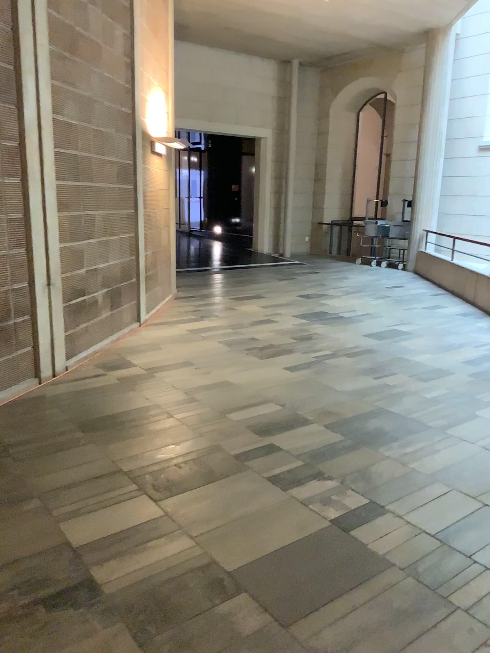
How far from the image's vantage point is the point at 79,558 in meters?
2.28

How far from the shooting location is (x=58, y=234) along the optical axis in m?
4.38

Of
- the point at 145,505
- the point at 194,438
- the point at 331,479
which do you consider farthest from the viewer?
the point at 194,438

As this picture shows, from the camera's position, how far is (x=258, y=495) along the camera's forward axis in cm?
278

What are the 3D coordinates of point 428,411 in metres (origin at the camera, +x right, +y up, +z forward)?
(1.33, -0.63, 3.94)

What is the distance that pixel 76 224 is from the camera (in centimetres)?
472

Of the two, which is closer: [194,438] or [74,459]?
[74,459]

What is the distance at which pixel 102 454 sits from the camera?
3176mm

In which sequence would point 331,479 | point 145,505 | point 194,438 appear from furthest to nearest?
point 194,438 → point 331,479 → point 145,505

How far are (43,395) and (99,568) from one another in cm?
217

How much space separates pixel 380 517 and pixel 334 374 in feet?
7.05

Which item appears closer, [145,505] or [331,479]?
[145,505]

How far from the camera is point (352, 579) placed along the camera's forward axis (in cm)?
218

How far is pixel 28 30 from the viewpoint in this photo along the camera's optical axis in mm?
3855

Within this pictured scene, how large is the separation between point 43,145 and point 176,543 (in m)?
3.13

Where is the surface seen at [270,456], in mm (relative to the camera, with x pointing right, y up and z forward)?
(144, -779, 3203)

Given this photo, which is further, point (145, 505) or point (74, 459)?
point (74, 459)

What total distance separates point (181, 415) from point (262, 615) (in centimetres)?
190

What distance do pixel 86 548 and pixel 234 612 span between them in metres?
0.74

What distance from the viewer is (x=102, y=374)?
4.59m

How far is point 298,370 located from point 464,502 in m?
2.21

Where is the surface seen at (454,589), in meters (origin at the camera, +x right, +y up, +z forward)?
(0.82, -1.04, 2.14)

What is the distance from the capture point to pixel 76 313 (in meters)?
4.83
